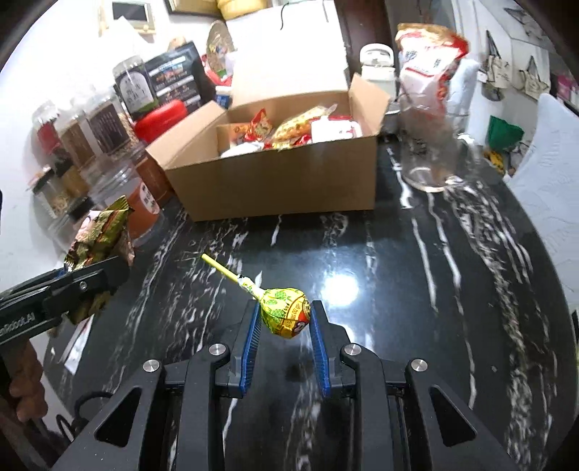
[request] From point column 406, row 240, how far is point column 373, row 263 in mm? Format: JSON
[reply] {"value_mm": 46}
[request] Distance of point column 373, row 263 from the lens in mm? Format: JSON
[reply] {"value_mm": 189}
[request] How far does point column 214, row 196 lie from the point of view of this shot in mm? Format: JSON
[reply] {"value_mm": 243}
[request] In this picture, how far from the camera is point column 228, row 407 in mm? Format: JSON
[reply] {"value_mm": 131}
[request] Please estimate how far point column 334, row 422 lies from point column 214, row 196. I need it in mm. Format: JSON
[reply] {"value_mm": 247}
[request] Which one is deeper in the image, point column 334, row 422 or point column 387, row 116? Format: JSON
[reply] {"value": "point column 387, row 116"}
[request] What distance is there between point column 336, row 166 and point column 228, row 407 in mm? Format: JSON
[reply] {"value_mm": 224}
